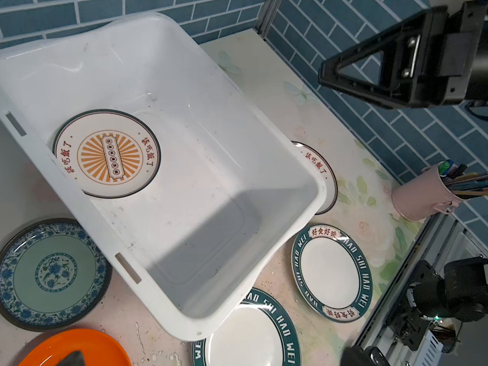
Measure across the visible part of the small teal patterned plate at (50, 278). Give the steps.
Real span ≈ 14.8 cm
Edges: (15, 235), (78, 319)
Apparent span = √((78 - 15)² + (319 - 235)²) = 105 px
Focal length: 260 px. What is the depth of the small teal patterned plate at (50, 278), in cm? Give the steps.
Depth = focal length · real span / apparent span = 260 · 14.8 / 105 = 36.6 cm
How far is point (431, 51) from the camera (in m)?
0.190
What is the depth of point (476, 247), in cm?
68.1
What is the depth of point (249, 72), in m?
0.699
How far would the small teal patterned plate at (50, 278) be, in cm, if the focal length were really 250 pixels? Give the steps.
Depth = focal length · real span / apparent span = 250 · 14.8 / 105 = 35.2 cm
